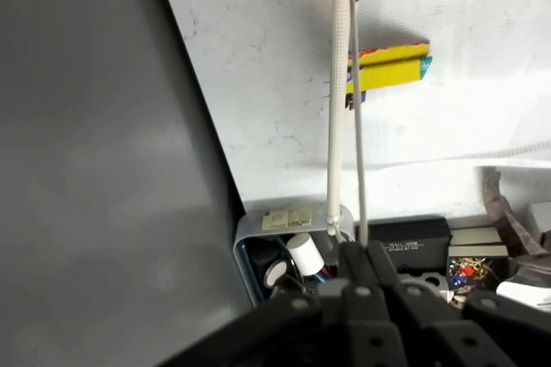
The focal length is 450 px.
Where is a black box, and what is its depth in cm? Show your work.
Pixel: (414, 239)
Opposite edges: (408, 221), (413, 270)
Apparent size = √((413 - 408)² + (270 - 221)²) = 49 px
True size ≈ 6.5 cm
Depth = focal length · true size / apparent size = 450 · 6.5 / 49 = 59.7 cm
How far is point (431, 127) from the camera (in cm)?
49.5
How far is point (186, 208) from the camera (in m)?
0.460
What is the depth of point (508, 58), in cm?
43.5
